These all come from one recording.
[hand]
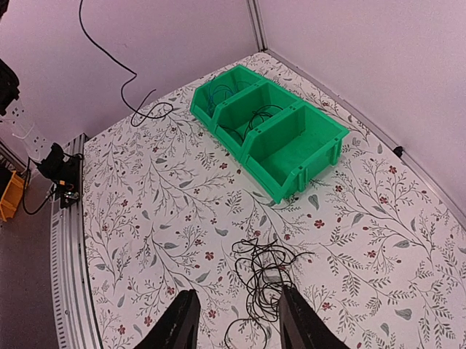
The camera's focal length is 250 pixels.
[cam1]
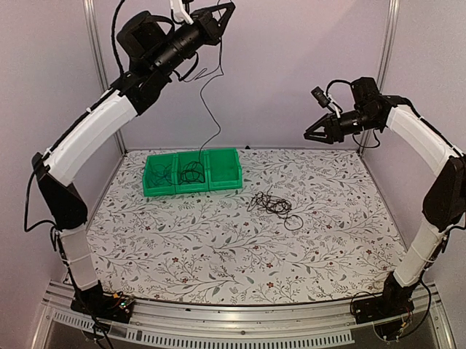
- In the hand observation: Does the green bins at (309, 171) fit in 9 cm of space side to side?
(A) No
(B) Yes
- (A) No
